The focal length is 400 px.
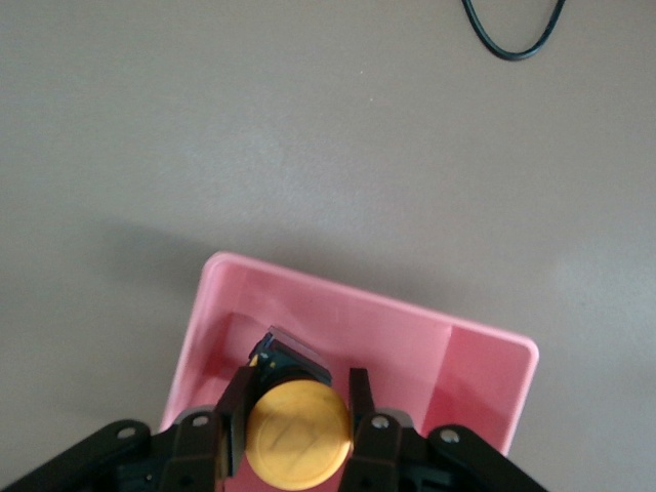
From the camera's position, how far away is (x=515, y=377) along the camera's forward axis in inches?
6.87

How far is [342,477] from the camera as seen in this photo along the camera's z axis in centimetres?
8.9

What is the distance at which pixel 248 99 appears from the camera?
0.220m

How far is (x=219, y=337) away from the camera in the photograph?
213mm

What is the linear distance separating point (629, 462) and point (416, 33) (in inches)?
11.80

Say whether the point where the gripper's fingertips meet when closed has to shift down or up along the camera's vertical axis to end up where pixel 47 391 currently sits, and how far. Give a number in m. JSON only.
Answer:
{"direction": "down", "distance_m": 0.020}

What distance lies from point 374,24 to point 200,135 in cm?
11.7

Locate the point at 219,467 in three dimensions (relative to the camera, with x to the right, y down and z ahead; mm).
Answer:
(-27, 54, 96)

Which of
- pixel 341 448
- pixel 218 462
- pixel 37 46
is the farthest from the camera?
pixel 37 46

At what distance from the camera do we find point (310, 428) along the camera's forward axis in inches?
5.31

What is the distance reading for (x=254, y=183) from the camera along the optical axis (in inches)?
8.76

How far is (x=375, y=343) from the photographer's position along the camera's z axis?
0.232 m

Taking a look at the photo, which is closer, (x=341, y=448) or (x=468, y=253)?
(x=341, y=448)

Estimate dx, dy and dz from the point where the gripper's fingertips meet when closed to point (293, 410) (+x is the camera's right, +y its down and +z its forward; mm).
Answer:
(-2, -4, -29)

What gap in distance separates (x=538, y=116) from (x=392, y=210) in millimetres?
106

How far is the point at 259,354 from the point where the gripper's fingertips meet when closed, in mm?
28

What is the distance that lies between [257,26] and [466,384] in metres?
0.225

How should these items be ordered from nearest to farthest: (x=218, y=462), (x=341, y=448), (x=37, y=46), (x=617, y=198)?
(x=218, y=462) < (x=341, y=448) < (x=37, y=46) < (x=617, y=198)

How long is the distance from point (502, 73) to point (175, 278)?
0.734 ft

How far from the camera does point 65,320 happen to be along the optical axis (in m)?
0.216

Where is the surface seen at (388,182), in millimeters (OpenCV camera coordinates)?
(34, -37, 230)

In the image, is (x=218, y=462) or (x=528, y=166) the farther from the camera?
(x=528, y=166)

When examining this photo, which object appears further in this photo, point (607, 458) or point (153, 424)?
point (607, 458)

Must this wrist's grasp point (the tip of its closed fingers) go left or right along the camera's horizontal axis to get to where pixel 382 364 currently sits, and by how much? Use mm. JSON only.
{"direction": "right", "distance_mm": 41}

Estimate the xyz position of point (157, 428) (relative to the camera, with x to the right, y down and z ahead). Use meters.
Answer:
(-0.099, 0.103, 0.224)

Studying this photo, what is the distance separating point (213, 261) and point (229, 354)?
0.090 m

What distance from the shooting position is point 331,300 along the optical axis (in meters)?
0.228
